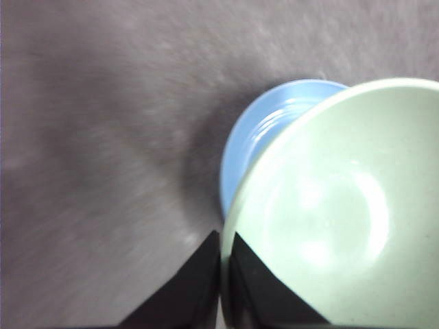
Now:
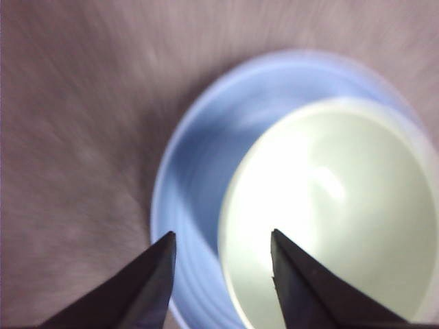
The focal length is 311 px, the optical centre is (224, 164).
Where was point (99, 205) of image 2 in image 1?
[181, 167]
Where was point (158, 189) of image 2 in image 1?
[226, 154]
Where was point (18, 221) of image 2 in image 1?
[130, 172]
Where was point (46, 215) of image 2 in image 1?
[148, 170]
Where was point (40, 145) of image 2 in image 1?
[147, 124]
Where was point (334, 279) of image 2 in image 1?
on the gripper
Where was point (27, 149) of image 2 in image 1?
[139, 126]
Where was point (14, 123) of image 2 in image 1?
[132, 108]
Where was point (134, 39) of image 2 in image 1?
[209, 61]
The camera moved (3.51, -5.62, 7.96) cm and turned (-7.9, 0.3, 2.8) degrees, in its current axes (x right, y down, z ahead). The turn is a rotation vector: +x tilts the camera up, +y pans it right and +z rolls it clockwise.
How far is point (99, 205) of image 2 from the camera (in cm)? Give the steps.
Same point in image 1: (181, 167)
Lens distortion: small
Corrected for the turn = (181, 167) rotated by (7.9, -0.3, -2.8) degrees = (178, 126)
Disparity in x = 178 − 99 = 79 px
Pixels from centre = 178 − 224 = -46 px
Depth = (focal length × move right − pixels from centre × move ahead) / disparity = (311 × 3.51 − (-46) × 7.96) / 79 = (1091.61 − (-366.16)) / 79 = 1457.77 / 79 = 18.5 cm
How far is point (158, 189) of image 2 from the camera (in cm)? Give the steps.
Same point in image 1: (226, 154)
Lens distortion: small
Corrected for the turn = (226, 154) rotated by (7.9, -0.3, -2.8) degrees = (223, 111)
Disparity in y = 111 − 189 = -78 px
Pixels from centre = 111 − 164 = -53 px
Depth = (focal length × move down − pixels from centre × move ahead) / disparity = (311 × (-5.62) − (-53) × 7.96) / (-78) = (-1747.82 − (-421.88)) / (-78) = -1325.94 / (-78) = 17.0 cm
